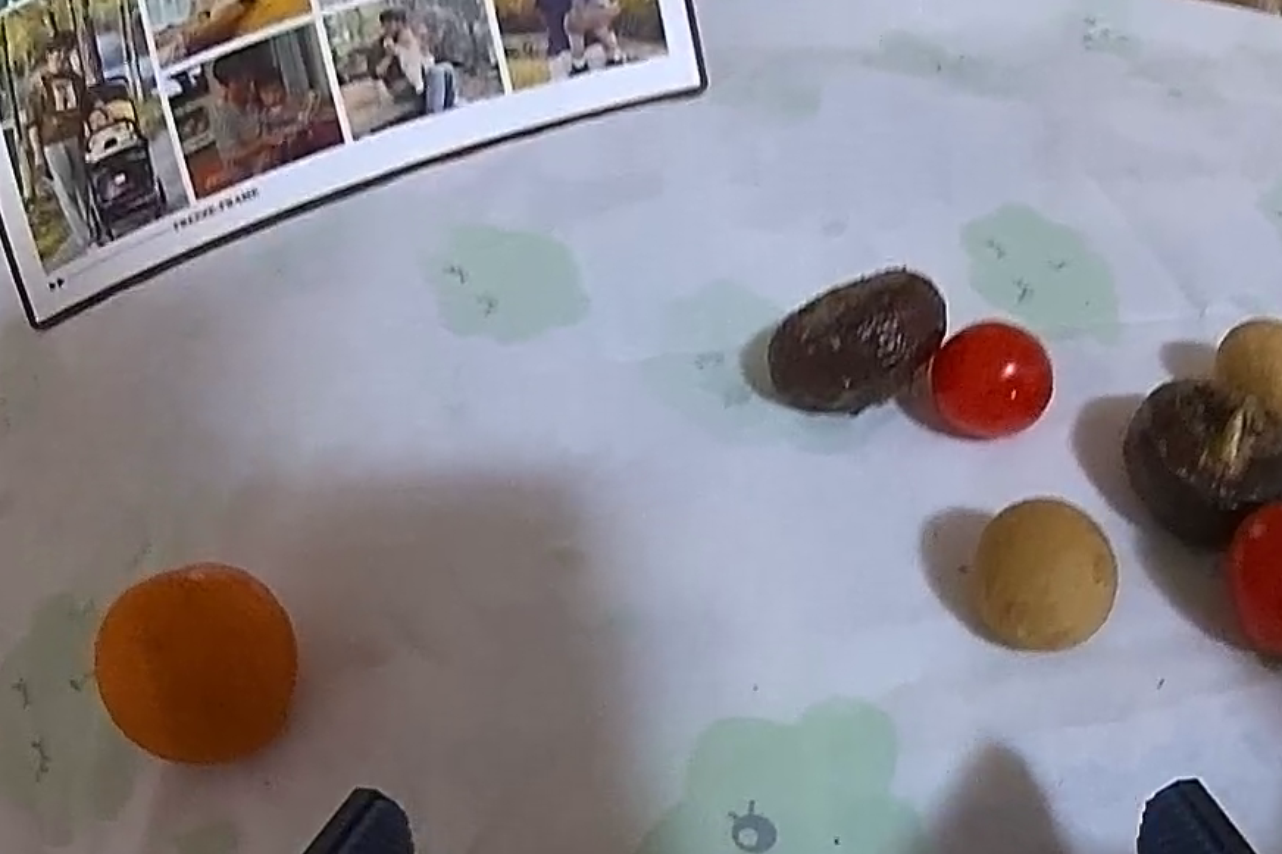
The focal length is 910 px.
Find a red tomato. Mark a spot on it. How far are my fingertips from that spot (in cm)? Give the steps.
Where the fingertips would meet: pixel (771, 769), depth ~ 13.1 cm
Red tomato: pixel (990, 377), depth ~ 18.1 cm
Forward = object depth - fingertip depth = 18.1 - 13.1 = 5.0 cm
Right of the fingertips ~ 4.5 cm
Down from the fingertips ~ -6.7 cm
Straight-line distance = sqrt(forward**2 + right**2 + down**2) = sqrt(5.0**2 + 4.5**2 + (-6.7)**2) = 9.5 cm
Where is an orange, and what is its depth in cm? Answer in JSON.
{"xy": [197, 656], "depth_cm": 12.8}
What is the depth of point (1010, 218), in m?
0.263
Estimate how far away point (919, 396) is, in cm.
20.4
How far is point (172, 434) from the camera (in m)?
0.206
